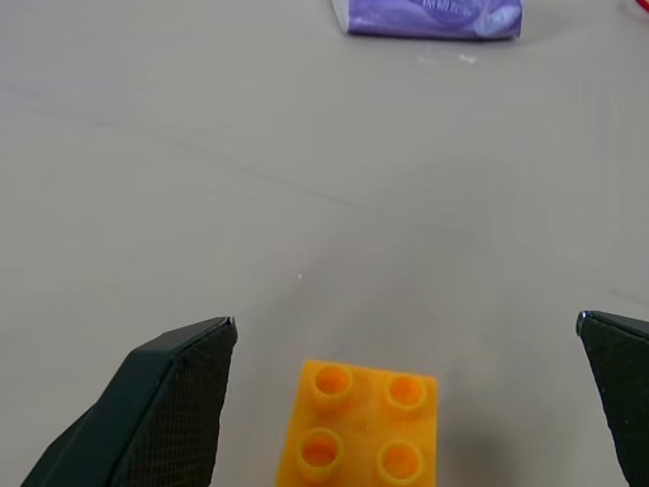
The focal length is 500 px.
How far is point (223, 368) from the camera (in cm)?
9.5
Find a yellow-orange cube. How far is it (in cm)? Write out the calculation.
Pixel: (359, 457)
Opposite edges: (283, 451), (436, 472)
Apparent size = √((436 - 283)² + (472 - 451)²) = 154 px
Actual size ≈ 3.4 cm
Depth = focal length × actual size / apparent size = 500 × 3.4 / 154 = 11.0 cm
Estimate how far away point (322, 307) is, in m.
0.178
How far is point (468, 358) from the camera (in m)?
0.166
